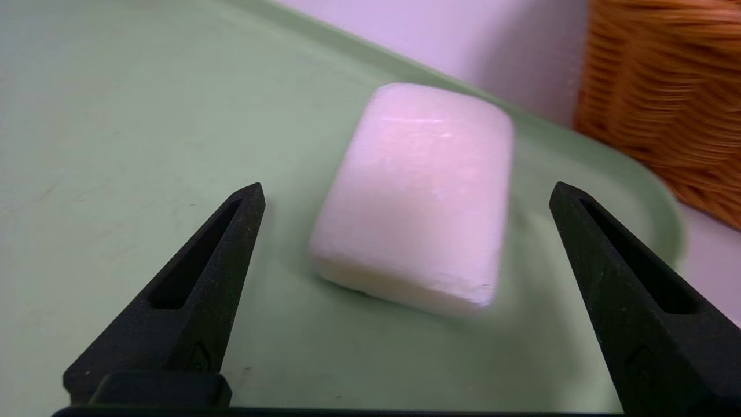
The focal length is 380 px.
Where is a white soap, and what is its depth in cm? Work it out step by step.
Location: (407, 236)
Endpoints: (338, 171), (505, 220)
Size in the image = sqrt((505 - 338)^2 + (220 - 171)^2) = 174 px
Physical size ≈ 5.9 cm
Distance = focal length * physical size / size in the image = 380 * 5.9 / 174 = 12.9 cm
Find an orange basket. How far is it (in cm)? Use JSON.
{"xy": [660, 94], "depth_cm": 12.3}
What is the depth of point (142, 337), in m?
0.07
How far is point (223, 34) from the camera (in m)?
0.21
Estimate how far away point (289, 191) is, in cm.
15.6
